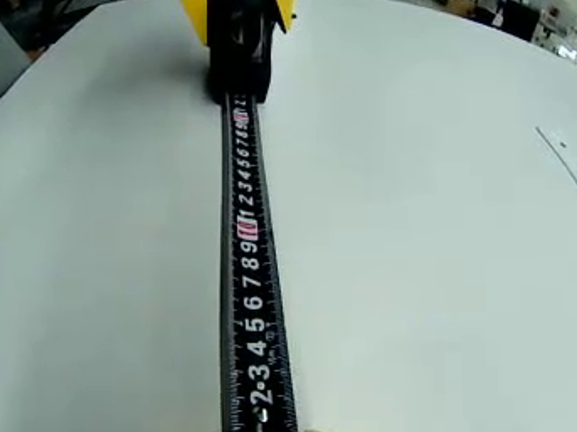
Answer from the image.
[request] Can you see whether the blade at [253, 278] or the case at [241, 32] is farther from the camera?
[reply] the case
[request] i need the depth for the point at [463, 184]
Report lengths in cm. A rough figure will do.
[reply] 23cm
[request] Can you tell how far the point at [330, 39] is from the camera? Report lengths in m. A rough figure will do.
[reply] 0.38m
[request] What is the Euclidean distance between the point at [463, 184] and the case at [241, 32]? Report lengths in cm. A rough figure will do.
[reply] 18cm
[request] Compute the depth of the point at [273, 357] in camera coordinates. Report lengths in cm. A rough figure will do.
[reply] 13cm
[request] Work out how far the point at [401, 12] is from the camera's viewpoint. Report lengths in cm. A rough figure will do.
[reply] 53cm
